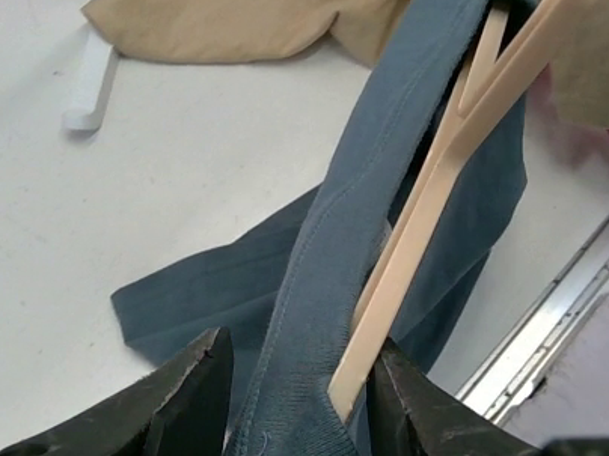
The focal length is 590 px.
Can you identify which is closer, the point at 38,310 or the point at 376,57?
the point at 38,310

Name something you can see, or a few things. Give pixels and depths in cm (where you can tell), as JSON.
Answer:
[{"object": "hanger", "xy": [431, 191]}, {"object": "t-shirt", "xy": [332, 261], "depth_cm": 14.4}]

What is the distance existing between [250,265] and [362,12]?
0.907 feet

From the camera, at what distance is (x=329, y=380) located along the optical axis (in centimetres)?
12.4

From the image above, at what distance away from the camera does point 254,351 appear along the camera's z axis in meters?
0.507

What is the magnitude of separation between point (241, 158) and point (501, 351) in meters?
0.305

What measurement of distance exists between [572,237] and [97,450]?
0.532m

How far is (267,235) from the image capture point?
54.8 centimetres

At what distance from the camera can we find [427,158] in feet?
0.490

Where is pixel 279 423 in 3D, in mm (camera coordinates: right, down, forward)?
(-5, 42, 123)

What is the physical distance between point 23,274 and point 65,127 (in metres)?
0.154

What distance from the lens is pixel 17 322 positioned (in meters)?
0.543

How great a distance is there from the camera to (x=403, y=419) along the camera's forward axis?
0.088 metres

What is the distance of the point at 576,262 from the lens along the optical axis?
20.57 inches

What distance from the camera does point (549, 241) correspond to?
20.90 inches

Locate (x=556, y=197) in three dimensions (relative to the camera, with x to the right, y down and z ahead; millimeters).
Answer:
(236, -28, 549)

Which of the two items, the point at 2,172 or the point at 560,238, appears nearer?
the point at 560,238

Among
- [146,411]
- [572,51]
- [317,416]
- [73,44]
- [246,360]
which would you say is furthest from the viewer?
[73,44]
